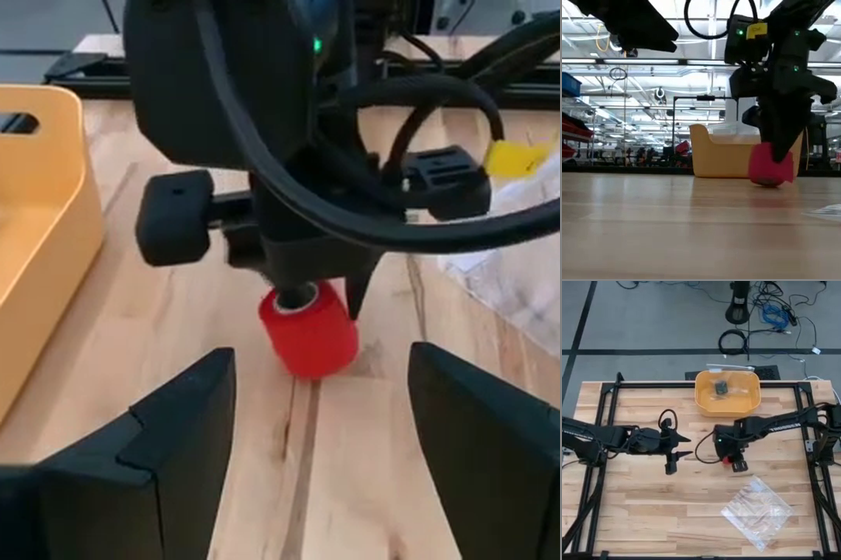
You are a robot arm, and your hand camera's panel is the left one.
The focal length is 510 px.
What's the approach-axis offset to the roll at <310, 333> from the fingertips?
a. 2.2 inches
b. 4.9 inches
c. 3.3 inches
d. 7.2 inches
d

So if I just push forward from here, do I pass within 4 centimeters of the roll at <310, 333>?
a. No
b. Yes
a

